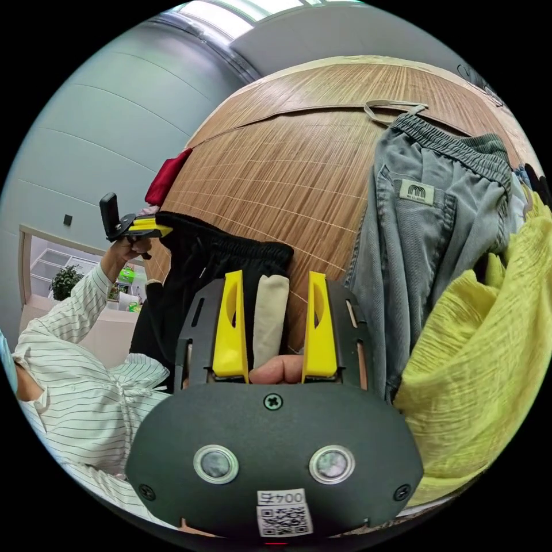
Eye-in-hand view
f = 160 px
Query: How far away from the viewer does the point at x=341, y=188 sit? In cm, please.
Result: 25.9 centimeters.
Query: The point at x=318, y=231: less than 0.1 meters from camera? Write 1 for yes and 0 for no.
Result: 0
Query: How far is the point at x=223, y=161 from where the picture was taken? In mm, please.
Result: 505 millimeters.
